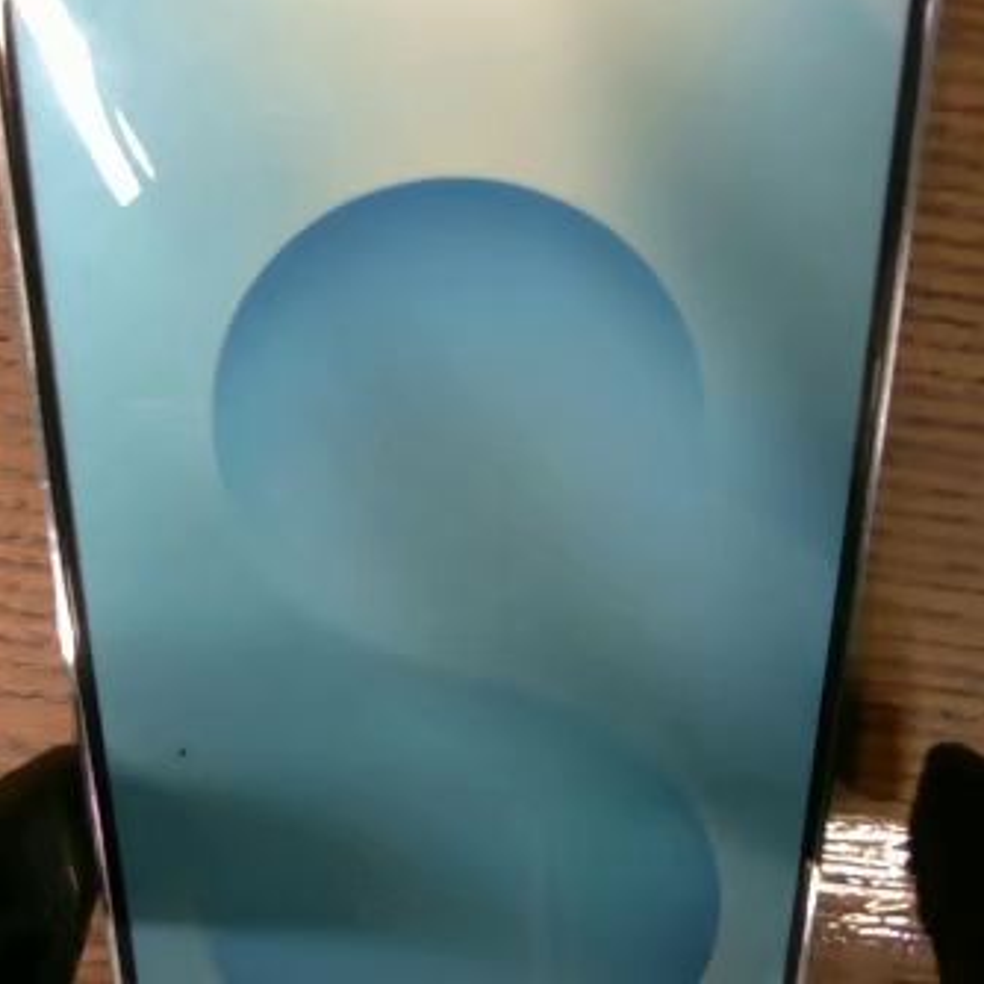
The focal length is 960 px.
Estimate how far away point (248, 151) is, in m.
0.075
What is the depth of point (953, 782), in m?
0.088
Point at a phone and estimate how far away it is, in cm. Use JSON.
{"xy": [461, 175], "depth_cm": 7.5}
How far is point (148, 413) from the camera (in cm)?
8.1
